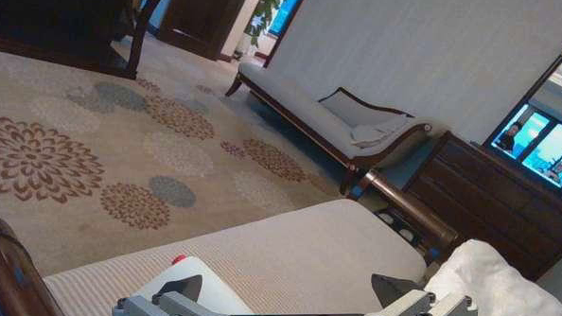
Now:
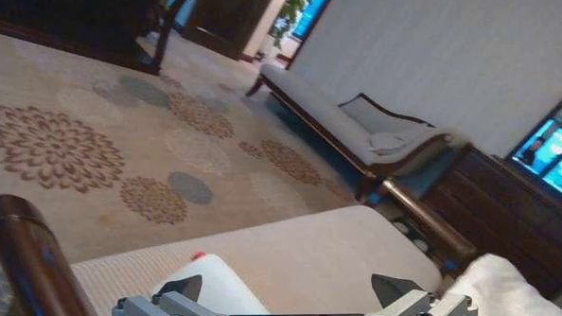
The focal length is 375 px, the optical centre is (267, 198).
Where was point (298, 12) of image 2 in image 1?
[274, 10]
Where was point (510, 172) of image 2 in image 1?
[489, 158]
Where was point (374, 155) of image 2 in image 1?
[356, 148]
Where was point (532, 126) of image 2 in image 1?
[507, 112]
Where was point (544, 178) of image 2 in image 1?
[522, 162]
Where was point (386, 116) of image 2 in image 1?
[365, 109]
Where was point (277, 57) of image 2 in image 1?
[255, 55]
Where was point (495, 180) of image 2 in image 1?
[474, 166]
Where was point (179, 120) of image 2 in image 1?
[158, 124]
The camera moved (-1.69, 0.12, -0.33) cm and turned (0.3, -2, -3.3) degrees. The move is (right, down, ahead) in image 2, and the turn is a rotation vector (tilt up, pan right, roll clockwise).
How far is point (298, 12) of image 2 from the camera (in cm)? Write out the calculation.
In image 1: (274, 10)
Lens distortion: small
Corrected for the turn = (274, 10) rotated by (-0.3, 2, 3.3) degrees = (298, 13)
Disparity in y = 13 - 12 = 1 px, too small to triangulate
Estimated depth ≈ 490.8 cm
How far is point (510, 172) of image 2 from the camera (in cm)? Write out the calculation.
In image 1: (489, 158)
Lens distortion: small
Corrected for the turn = (489, 158) rotated by (-0.3, 2, 3.3) degrees = (509, 173)
Disparity in x = 509 - 510 = -1 px, too small to triangulate
Estimated depth ≈ 264.7 cm
